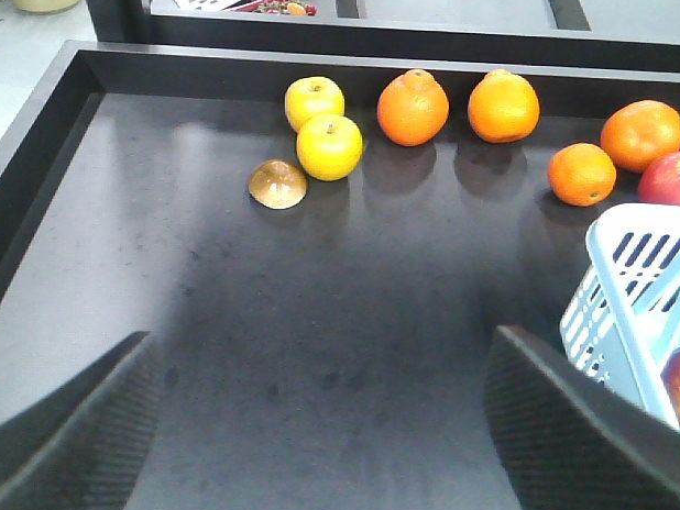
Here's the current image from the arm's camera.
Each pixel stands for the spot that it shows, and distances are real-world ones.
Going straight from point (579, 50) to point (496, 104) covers 0.244 m.
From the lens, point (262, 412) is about 0.485 m away.
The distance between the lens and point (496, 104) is 0.685 m.
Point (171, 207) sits 0.629 m from the camera.
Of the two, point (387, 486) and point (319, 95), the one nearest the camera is point (387, 486).
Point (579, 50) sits 0.822 m from the camera.
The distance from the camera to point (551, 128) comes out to 0.781 m.
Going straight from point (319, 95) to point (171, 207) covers 0.232 m.
